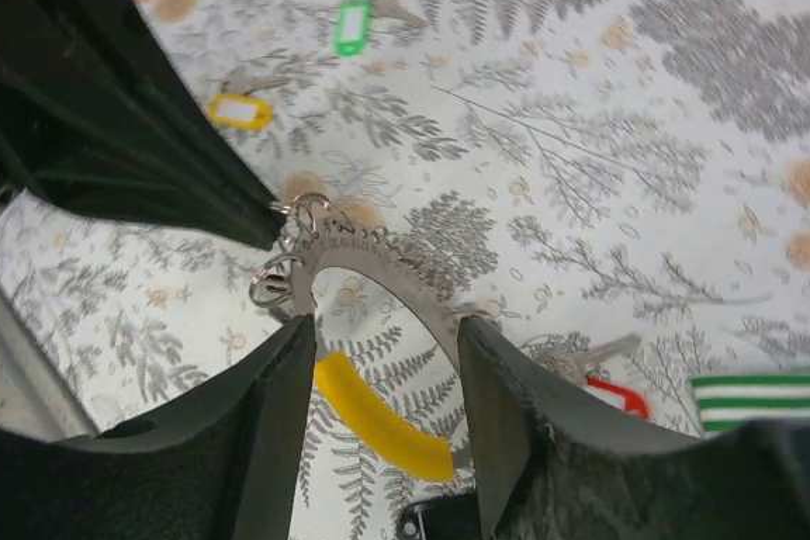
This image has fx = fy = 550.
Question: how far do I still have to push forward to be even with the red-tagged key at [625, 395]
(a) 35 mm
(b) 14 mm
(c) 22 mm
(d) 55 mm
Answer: (a) 35 mm

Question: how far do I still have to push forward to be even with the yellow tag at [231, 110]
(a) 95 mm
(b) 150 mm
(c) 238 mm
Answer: (c) 238 mm

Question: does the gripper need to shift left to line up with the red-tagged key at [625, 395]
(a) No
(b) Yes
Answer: (a) No

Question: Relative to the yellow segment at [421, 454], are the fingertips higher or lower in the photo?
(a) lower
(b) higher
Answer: (b) higher

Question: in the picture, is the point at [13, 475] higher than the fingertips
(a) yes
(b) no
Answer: (b) no

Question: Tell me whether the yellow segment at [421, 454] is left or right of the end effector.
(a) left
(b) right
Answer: (b) right

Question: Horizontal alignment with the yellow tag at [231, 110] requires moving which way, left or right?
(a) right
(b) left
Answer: (b) left

